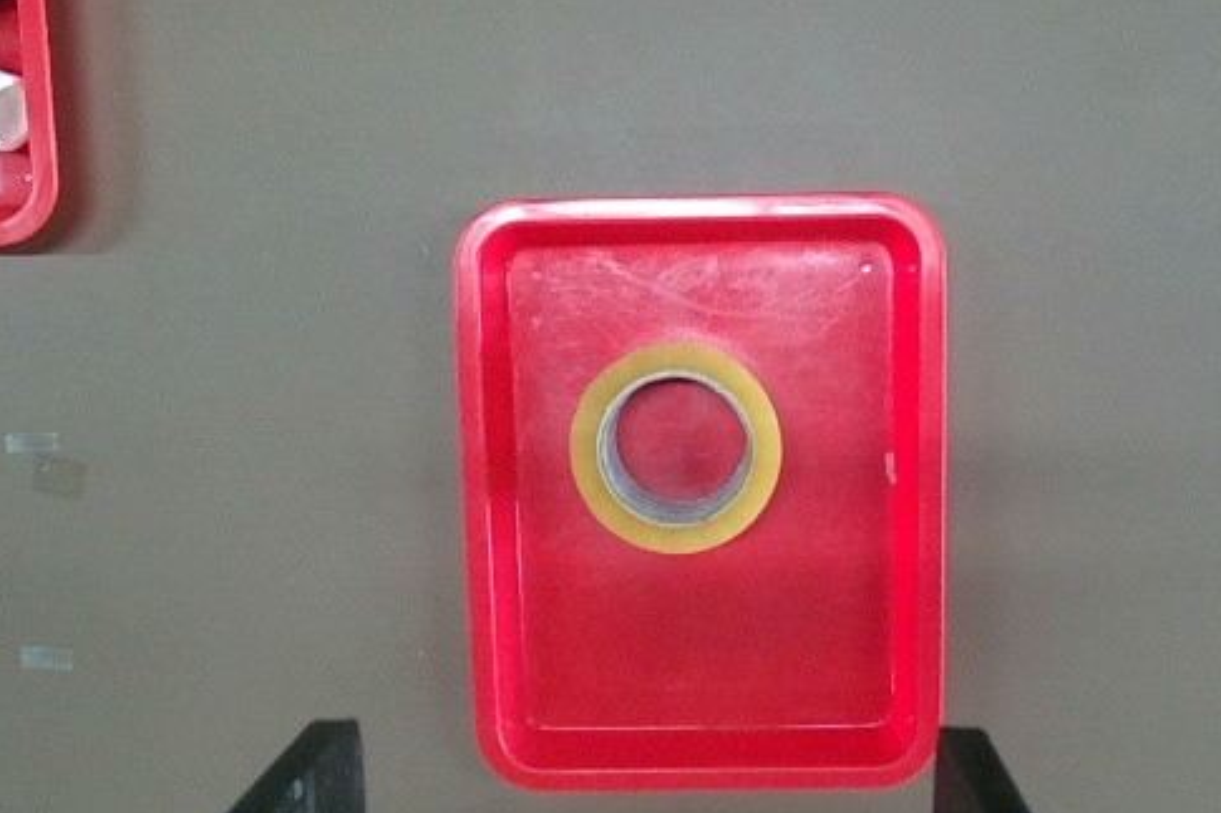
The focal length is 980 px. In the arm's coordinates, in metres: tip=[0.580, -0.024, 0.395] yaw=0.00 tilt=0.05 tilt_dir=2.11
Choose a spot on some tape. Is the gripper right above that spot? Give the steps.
Tape: pixel (658, 524)
Where the gripper would land: (717, 451)
Offset right in the picture ≈ -0.032 m
Offset up in the picture ≈ -0.034 m
Picture right, in the arm's axes = (cos(yaw), sin(yaw)) = (cos(0.00), sin(0.00)) = (1.000, 0.000)
Picture up, in the arm's axes = (-sin(yaw), cos(yaw)) = (0.000, 1.000)
Move = offset right * picture right + offset up * picture up = -0.032 * (1.000, 0.000) + (-0.034) * (0.000, 1.000) = (-0.032, -0.034) m
Goal = tip + move = (0.580, -0.024) + (-0.032, -0.034) = (0.548, -0.058) m
Distance to move = sqrt((-0.032)^2 + (-0.034)^2) = 0.047 m
Lined up (within 0.02 m)? 0.047 >= 0.02, so no
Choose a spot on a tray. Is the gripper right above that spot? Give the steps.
Tray: pixel (759, 650)
Where the gripper would land: (717, 451)
Offset right in the picture ≈ 0.023 m
Offset up in the picture ≈ -0.119 m
Picture right, in the arm's axes = (cos(yaw), sin(yaw)) = (cos(0.00), sin(0.00)) = (1.000, 0.000)
Picture up, in the arm's axes = (-sin(yaw), cos(yaw)) = (0.000, 1.000)
Move = offset right * picture right + offset up * picture up = 0.023 * (1.000, 0.000) + (-0.119) * (0.000, 1.000) = (0.023, -0.119) m
Goal = tip + move = (0.580, -0.024) + (0.023, -0.119) = (0.603, -0.143) m
Distance to move = sqrt(0.023^2 + (-0.119)^2) = 0.121 m
Lined up (within 0.02 m)? 0.121 >= 0.02, so no
